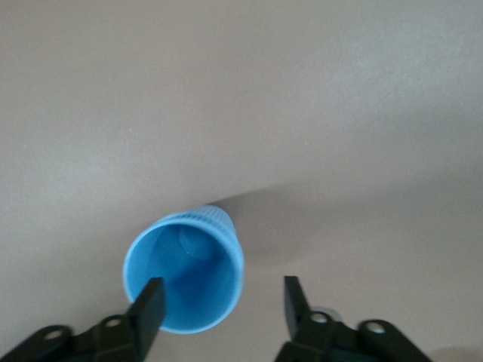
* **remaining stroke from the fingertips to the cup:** 15 centimetres.
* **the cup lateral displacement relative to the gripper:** 4 centimetres left.
